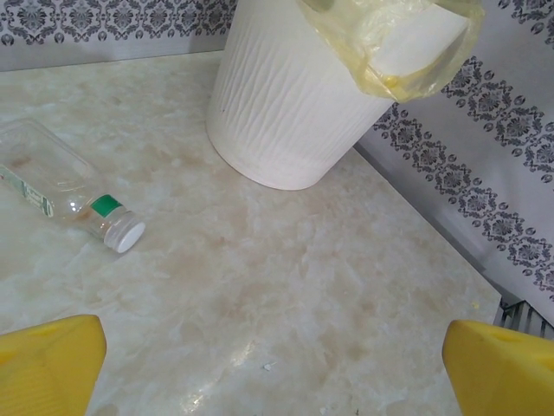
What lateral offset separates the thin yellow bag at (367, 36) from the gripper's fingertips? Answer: Looks like 8.0 centimetres right.
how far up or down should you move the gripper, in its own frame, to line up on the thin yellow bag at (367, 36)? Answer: Move 7.9 centimetres up.
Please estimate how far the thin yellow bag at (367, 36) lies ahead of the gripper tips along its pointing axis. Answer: That'd be 25.7 centimetres.
